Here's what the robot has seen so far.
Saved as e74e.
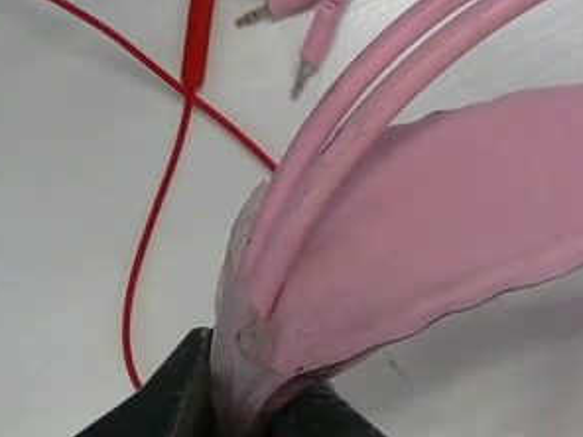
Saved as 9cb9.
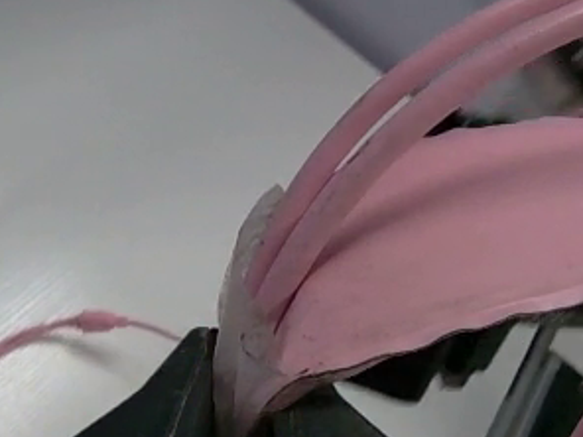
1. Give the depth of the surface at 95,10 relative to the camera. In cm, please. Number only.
74.7
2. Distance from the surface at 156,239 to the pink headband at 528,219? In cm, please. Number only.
53.5
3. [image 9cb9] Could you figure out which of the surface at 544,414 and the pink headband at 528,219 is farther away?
surface at 544,414
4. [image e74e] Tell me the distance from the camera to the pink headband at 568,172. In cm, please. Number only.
11.8
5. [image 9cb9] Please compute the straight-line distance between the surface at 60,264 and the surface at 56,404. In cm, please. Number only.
11.2
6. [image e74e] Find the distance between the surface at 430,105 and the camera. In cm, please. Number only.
29.4
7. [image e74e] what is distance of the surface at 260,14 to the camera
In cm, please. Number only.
29.8
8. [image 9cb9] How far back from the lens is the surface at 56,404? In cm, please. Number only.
51.6
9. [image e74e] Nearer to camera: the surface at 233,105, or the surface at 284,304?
surface at 284,304
